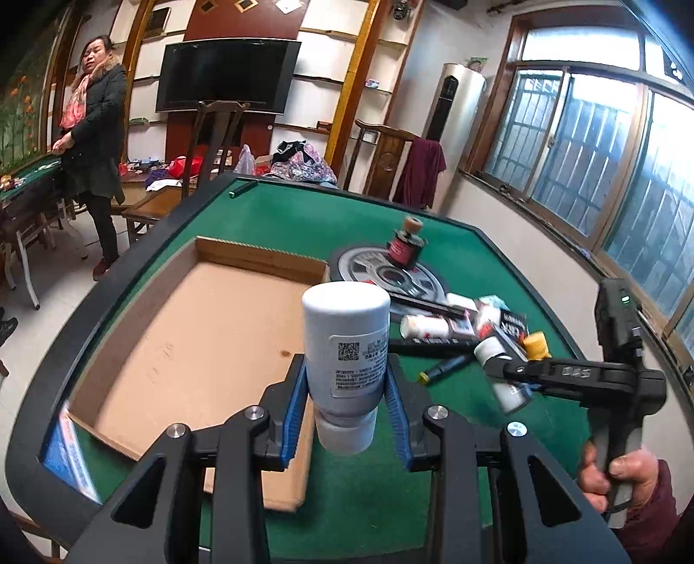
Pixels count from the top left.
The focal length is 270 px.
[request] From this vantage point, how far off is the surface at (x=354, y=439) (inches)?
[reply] 4.3
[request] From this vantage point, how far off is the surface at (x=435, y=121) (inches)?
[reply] 65.7
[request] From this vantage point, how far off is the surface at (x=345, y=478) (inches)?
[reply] 7.2
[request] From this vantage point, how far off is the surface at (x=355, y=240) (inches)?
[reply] 21.1
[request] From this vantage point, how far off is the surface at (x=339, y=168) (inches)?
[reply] 84.5
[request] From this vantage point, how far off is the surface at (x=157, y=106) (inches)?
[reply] 57.7
